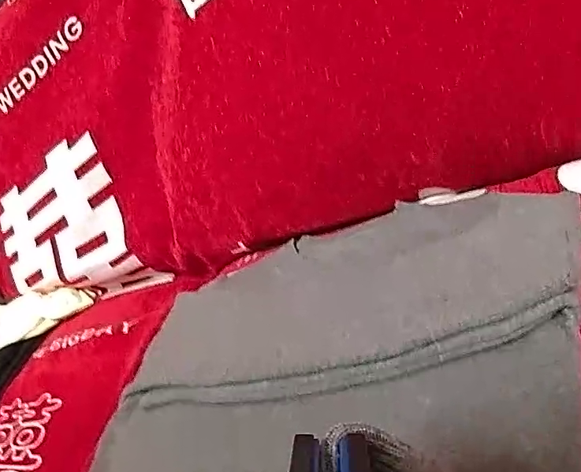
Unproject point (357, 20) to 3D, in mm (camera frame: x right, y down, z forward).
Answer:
(59, -206, 426)

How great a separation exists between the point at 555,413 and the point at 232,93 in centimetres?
44.2

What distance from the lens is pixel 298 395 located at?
12.97 inches

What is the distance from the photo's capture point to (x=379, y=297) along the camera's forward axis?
380 millimetres

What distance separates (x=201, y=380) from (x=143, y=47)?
42.9 centimetres

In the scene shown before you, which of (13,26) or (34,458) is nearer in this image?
(34,458)

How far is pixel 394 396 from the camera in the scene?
28.2 cm

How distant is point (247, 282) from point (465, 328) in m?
0.29

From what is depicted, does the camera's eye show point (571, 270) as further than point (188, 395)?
No

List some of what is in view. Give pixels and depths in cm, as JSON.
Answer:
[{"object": "red sofa cover", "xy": [416, 50], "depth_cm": 41.2}]

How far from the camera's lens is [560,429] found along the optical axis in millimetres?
200

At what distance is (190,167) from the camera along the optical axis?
0.58 m

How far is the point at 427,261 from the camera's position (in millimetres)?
388

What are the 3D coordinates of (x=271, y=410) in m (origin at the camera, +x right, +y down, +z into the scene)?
(-0.015, 0.124, 0.332)

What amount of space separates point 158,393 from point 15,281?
60.9cm

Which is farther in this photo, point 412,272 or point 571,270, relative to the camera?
point 412,272

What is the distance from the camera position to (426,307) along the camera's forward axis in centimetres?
33.6

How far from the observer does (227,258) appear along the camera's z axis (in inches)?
25.88
